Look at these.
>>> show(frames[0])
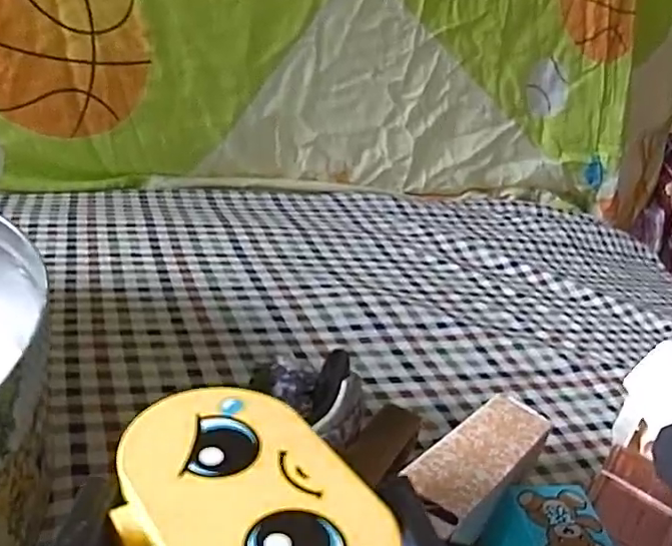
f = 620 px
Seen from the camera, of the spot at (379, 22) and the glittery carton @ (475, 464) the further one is the spot at (379, 22).
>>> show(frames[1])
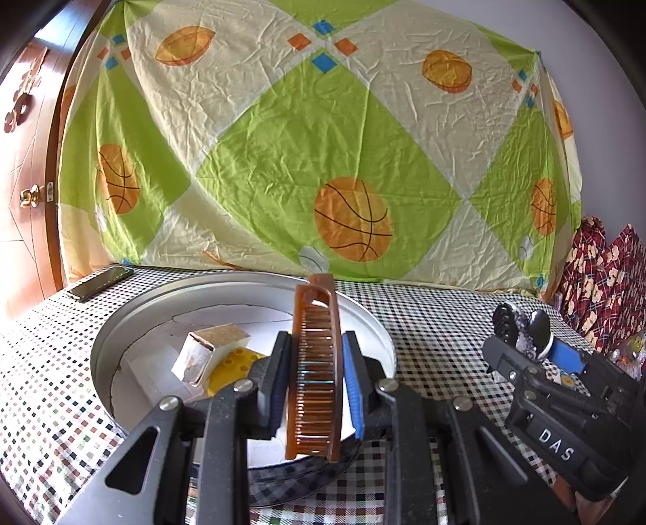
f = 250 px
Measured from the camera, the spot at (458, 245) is 477 millimetres away.
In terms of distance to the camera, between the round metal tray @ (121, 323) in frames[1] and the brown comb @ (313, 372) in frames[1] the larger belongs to the round metal tray.
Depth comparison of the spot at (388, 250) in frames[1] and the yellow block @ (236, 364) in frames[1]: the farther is the spot at (388, 250) in frames[1].
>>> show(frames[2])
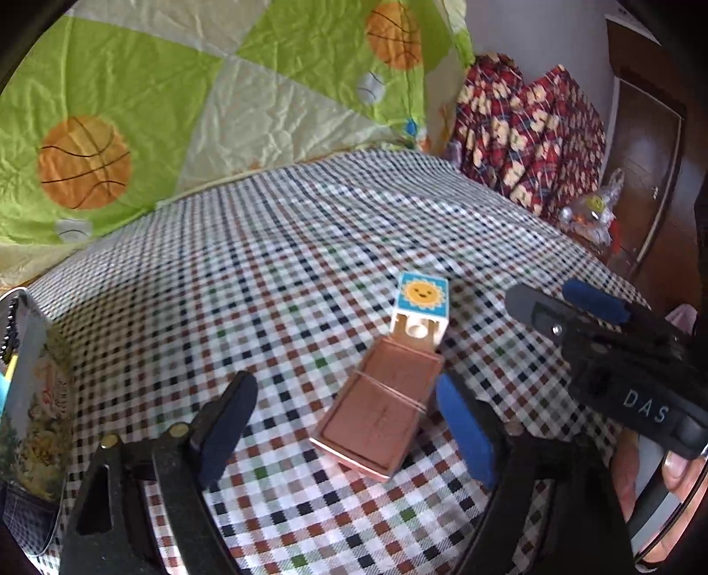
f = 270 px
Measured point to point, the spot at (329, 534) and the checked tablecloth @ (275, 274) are 190 millimetres apart.
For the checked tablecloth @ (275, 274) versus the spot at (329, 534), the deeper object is the checked tablecloth @ (275, 274).
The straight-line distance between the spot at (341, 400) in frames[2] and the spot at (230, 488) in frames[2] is 75 millimetres.
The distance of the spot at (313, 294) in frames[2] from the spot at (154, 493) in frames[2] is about 177 millimetres.
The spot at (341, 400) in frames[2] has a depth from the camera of 126 millimetres.
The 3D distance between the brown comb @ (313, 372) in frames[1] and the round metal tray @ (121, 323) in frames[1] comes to 219 millimetres.
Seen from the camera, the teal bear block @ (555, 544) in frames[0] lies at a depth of 170 millimetres.
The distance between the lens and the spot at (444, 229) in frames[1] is 464 millimetres.
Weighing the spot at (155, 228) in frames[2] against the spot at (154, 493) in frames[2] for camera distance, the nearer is the spot at (154, 493) in frames[2].
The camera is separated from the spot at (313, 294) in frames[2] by 202 millimetres.
